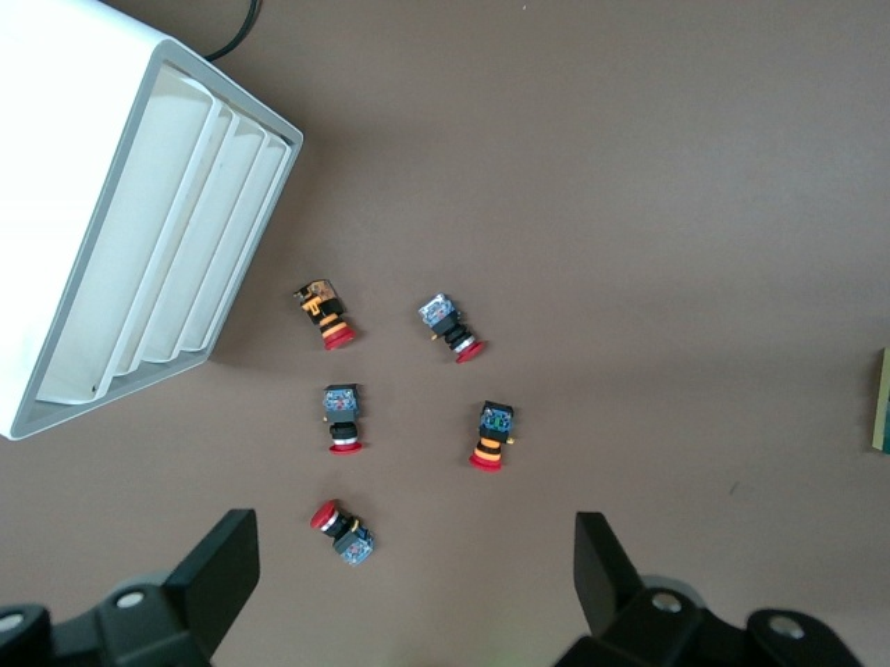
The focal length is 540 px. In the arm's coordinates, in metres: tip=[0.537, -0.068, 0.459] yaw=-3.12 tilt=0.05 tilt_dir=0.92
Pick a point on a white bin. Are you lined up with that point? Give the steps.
White bin: at (153, 223)
Where the gripper would land: (451, 346)
Gap right in the image ≈ -0.212 m
Gap up in the image ≈ 0.124 m
Image right, in the arm's axes = (cos(yaw), sin(yaw)) = (cos(-3.12), sin(-3.12)) = (-1.000, -0.022)
Image up, in the arm's axes = (-sin(yaw), cos(yaw)) = (0.022, -1.000)
Move = gap right * image right + gap up * image up = -0.212 * (-1.000, -0.022) + 0.124 * (0.022, -1.000) = (0.215, -0.119) m
New position = tip + move = (0.537, -0.068) + (0.215, -0.119) = (0.752, -0.187) m
Distance to move = sqrt(0.215^2 + (-0.119)^2) = 0.246 m
Lined up (within 0.02 m)? 0.246 >= 0.02, so no
